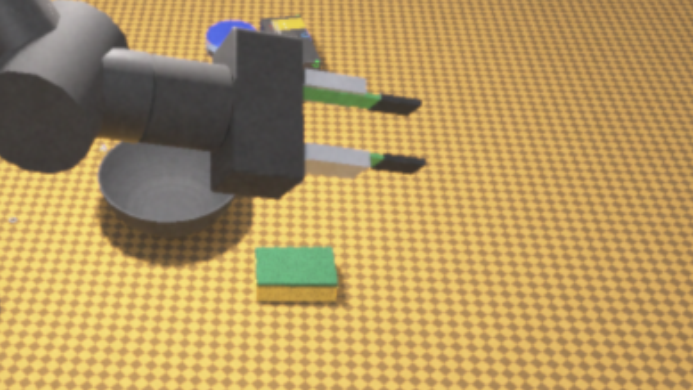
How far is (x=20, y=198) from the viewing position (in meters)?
1.285

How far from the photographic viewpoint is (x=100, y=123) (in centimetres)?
72.1

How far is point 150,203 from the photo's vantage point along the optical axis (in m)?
1.295

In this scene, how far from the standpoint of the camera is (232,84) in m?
0.764

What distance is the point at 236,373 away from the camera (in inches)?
43.56

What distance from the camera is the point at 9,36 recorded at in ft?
2.278

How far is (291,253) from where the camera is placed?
1.210m

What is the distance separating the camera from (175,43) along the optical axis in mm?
1599
